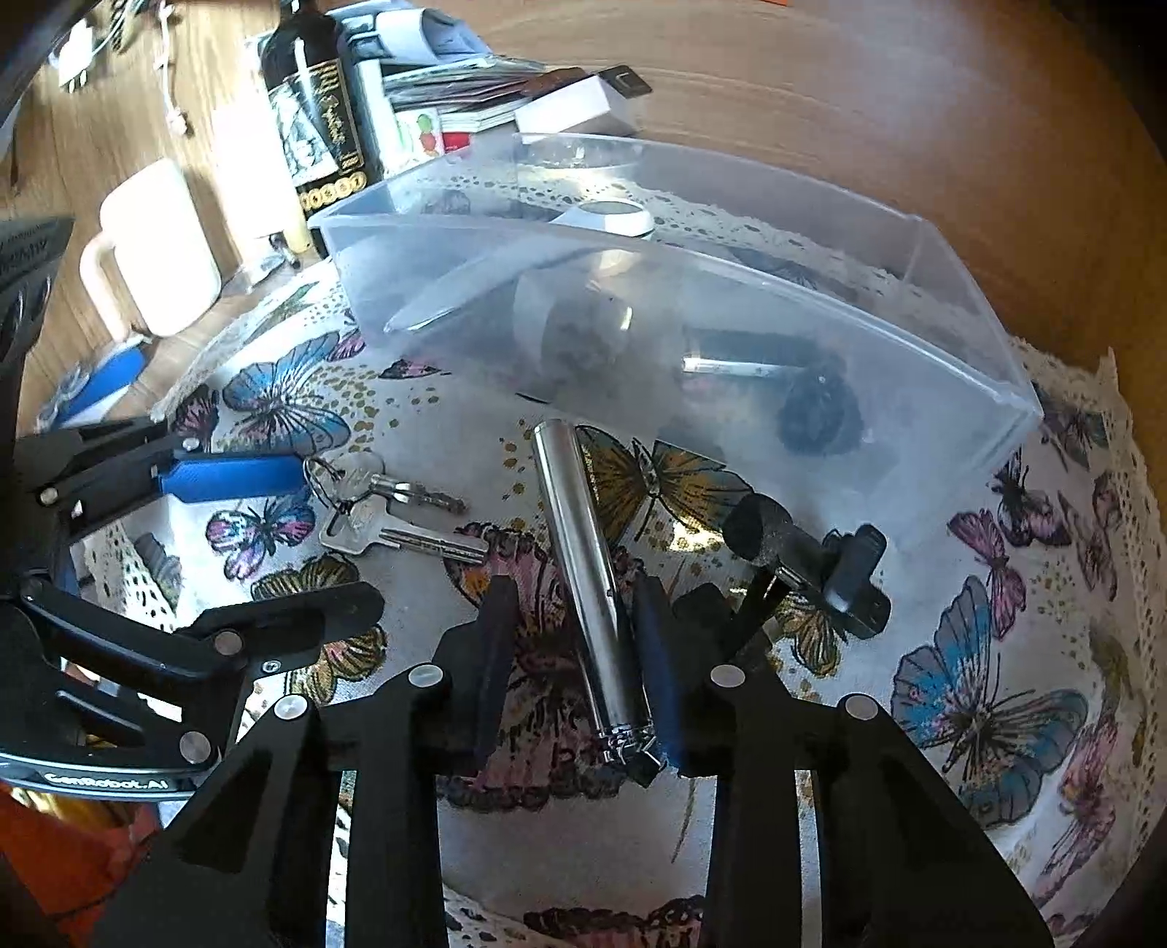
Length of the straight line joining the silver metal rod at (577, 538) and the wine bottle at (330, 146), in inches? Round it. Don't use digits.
Twelve inches
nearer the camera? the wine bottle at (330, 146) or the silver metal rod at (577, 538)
The silver metal rod
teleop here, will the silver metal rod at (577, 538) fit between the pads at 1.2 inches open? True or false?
True
